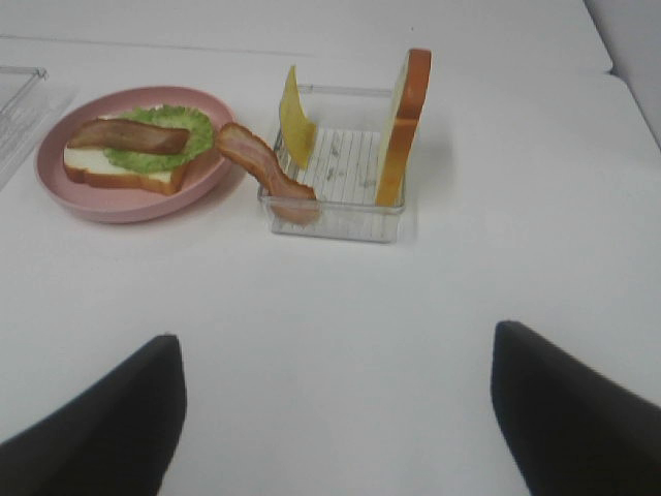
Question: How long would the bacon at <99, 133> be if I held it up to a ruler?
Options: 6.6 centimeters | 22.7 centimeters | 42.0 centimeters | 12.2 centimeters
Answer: 12.2 centimeters

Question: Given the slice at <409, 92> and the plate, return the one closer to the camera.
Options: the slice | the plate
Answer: the slice

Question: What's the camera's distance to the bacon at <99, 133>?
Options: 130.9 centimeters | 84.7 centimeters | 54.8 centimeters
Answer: 54.8 centimeters

